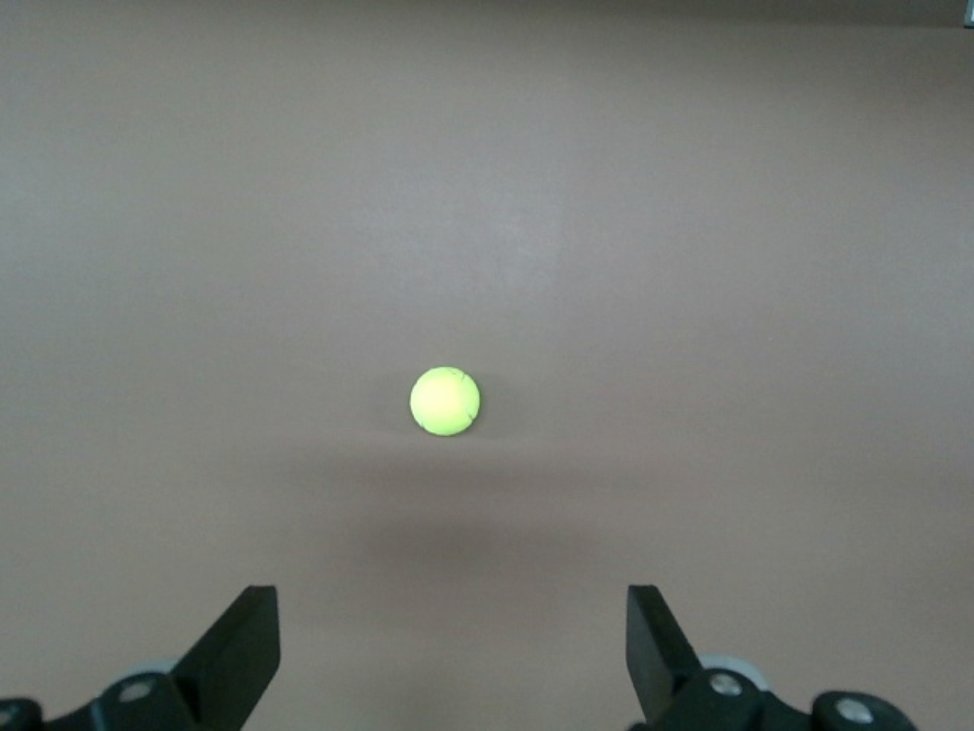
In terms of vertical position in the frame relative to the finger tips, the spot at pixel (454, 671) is further down.
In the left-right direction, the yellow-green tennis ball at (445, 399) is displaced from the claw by 3.4 centimetres to the left.
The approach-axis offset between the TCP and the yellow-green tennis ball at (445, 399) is 38.8 centimetres.
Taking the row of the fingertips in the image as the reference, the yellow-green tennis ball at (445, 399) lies above it.
